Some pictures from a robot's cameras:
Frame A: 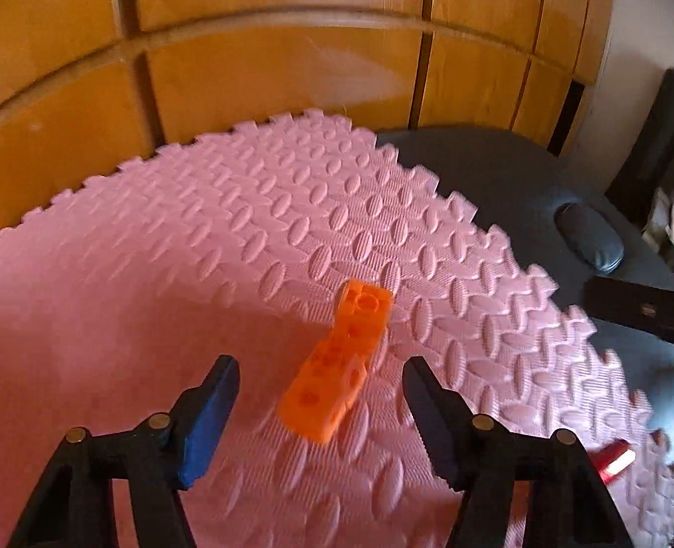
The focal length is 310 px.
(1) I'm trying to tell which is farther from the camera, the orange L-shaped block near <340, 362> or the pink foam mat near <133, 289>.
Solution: The pink foam mat.
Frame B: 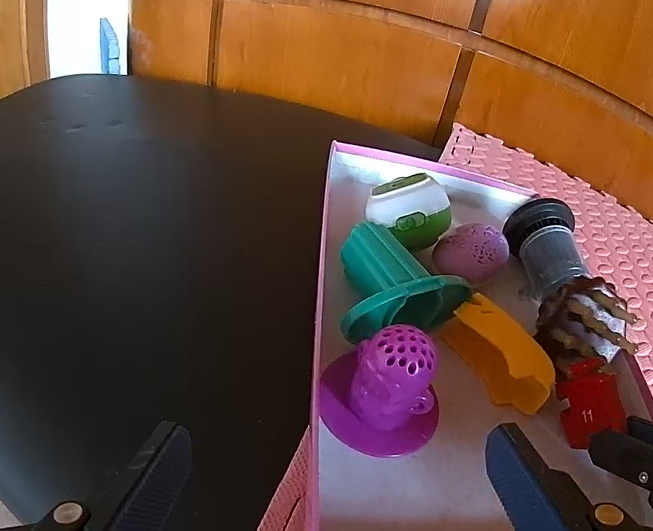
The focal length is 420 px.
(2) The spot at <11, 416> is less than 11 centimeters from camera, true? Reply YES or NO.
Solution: NO.
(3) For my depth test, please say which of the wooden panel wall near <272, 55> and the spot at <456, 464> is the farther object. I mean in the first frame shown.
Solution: The wooden panel wall near <272, 55>.
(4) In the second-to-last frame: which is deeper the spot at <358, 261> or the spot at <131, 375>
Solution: The spot at <358, 261>.
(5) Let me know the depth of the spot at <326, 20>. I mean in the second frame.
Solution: 52.3 centimeters.
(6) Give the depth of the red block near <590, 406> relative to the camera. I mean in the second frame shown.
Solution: 17.0 centimeters.
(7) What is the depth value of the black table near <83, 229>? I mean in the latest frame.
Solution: 29.4 centimeters.
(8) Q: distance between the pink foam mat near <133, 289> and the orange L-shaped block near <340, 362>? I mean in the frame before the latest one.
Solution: 13.7 centimeters.
